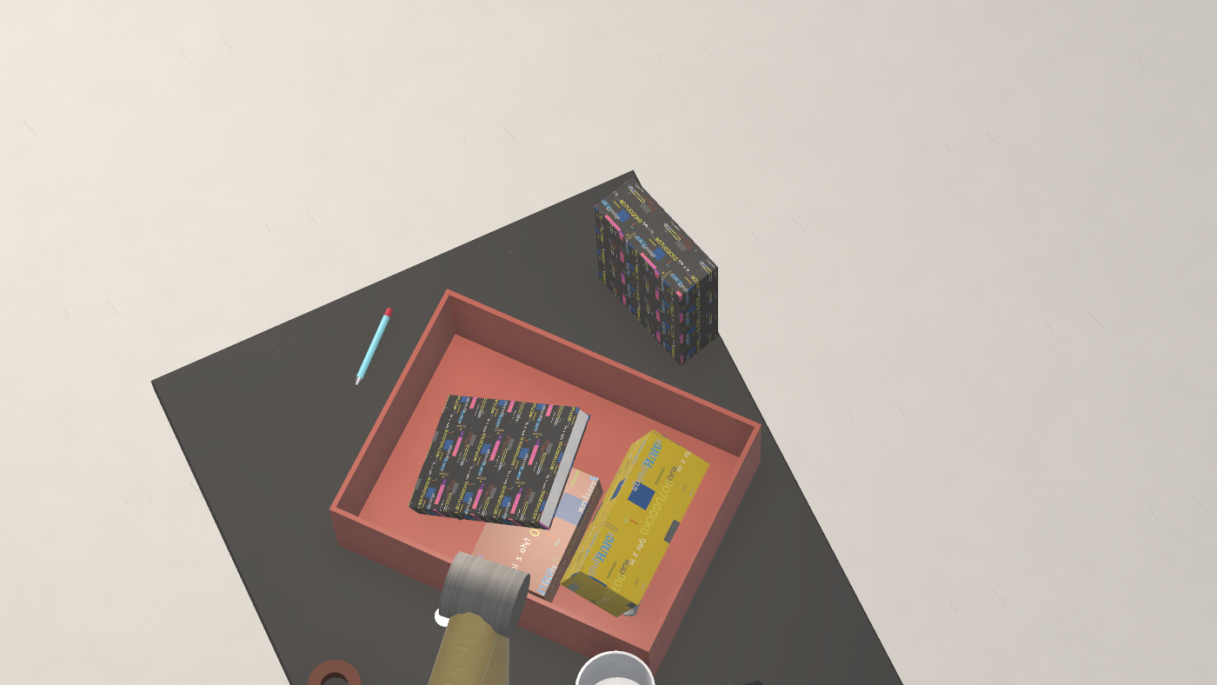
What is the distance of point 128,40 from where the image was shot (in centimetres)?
599.0

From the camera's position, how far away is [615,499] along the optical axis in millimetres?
4538

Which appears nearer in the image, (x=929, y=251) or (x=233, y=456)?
(x=233, y=456)

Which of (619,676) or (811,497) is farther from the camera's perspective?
(811,497)

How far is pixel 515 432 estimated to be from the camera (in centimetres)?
459.6

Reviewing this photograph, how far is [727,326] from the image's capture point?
5.789m

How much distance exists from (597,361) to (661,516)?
21.5 cm

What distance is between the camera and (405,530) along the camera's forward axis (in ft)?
15.377

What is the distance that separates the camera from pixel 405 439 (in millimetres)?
4731

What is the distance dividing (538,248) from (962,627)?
109.5cm

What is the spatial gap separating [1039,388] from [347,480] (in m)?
1.471

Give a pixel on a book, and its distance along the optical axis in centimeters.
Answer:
[499, 462], 459.2 centimeters

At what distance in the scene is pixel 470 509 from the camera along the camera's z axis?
180.57 inches

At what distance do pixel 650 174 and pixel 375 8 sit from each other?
1.613 ft

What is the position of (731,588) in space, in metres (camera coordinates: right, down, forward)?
(0.142, 0.283, 4.654)

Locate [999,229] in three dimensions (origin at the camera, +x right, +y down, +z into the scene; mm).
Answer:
(564, -164, 5838)

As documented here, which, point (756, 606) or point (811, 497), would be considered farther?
point (811, 497)

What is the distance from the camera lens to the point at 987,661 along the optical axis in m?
5.586
